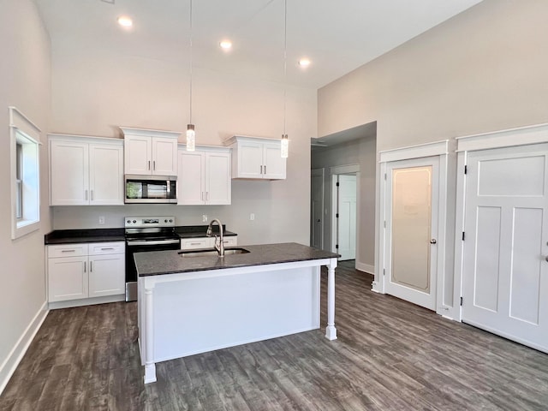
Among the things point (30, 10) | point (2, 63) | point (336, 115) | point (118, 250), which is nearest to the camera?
point (2, 63)

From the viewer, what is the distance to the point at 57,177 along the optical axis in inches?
167

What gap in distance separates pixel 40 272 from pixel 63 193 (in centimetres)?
106

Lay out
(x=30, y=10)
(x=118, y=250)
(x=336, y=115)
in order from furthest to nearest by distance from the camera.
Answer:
(x=336, y=115)
(x=118, y=250)
(x=30, y=10)

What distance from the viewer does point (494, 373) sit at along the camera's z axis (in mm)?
2717

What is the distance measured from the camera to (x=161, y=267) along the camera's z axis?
2.66 meters

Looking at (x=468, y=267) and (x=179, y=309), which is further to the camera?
(x=468, y=267)

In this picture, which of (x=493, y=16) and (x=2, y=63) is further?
(x=493, y=16)

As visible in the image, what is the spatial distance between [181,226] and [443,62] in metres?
4.43

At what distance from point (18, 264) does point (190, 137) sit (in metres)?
1.96

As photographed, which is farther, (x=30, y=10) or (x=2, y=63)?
(x=30, y=10)

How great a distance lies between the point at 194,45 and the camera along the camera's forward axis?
459 centimetres

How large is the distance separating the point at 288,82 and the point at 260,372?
499 cm

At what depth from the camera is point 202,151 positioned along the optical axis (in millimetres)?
5102

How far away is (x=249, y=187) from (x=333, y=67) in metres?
2.49

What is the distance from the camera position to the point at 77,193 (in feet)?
14.2

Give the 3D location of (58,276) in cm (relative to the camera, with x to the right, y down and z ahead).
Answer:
(-278, 91, 414)

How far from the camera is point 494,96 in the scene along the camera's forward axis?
345 centimetres

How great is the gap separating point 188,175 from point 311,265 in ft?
8.76

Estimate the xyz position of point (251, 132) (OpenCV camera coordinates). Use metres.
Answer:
(-0.41, -1.34, 5.84)

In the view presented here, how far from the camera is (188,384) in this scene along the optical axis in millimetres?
2547

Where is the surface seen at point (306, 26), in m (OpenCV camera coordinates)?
(0.41, -2.24, 4.00)

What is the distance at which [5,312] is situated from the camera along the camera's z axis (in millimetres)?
2602
